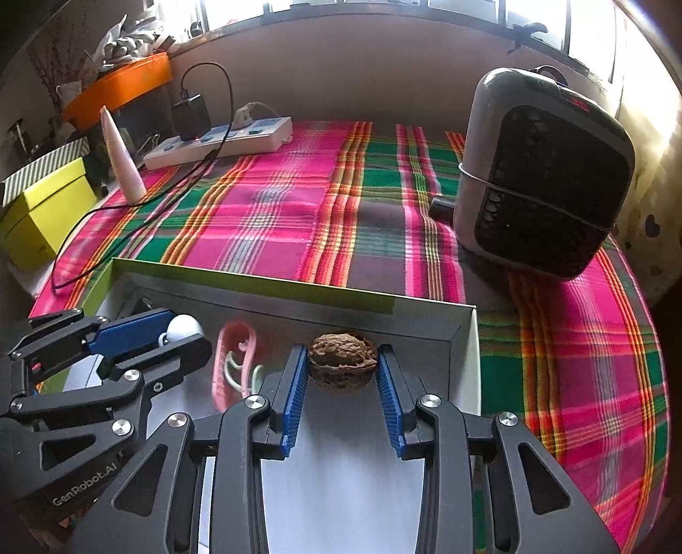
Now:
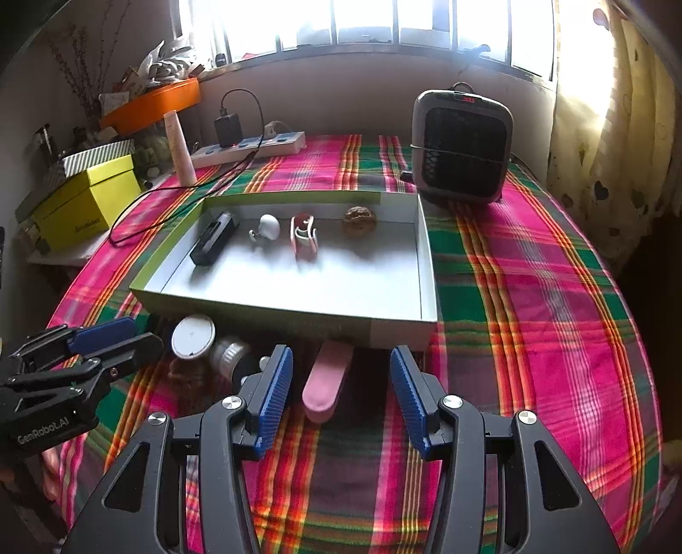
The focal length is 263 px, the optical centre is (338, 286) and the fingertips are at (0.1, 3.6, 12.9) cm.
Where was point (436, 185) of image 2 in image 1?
[496, 250]
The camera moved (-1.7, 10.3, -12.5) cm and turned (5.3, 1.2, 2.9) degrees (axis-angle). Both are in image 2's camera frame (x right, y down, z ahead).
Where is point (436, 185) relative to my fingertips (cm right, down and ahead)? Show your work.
Same point in image 1: (496, 250)
Lens distortion: too large to triangulate
Depth by eye ~ 27.8 cm
Right of the camera ~ 11.5 cm
Down from the camera ~ -11.8 cm
Offset = (right, down, depth) - fingertips = (11.5, -11.8, 27.8) - (0.1, 3.6, 12.9) = (11.4, -15.4, 14.9) cm
Would closing now pinch that exact spot? no
